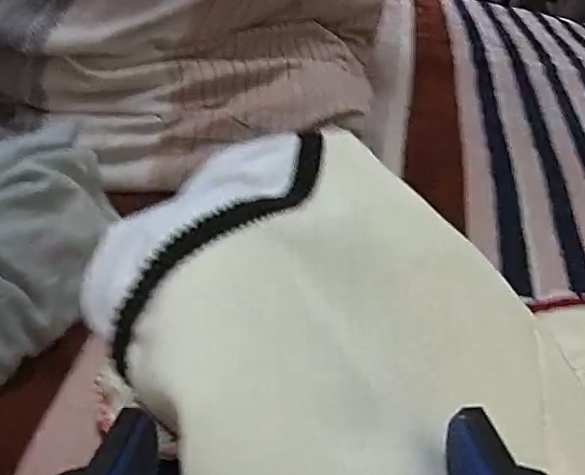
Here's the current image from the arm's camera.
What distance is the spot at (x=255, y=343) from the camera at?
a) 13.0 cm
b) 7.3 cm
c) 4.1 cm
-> a
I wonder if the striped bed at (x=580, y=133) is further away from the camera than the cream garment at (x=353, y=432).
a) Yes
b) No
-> a
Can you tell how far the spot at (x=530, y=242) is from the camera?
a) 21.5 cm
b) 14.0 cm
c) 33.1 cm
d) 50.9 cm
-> d
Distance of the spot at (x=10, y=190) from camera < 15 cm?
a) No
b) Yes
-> a
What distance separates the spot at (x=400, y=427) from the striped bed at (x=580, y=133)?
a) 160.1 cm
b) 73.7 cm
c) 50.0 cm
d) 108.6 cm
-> b
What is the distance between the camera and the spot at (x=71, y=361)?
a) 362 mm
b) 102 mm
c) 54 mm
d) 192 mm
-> a
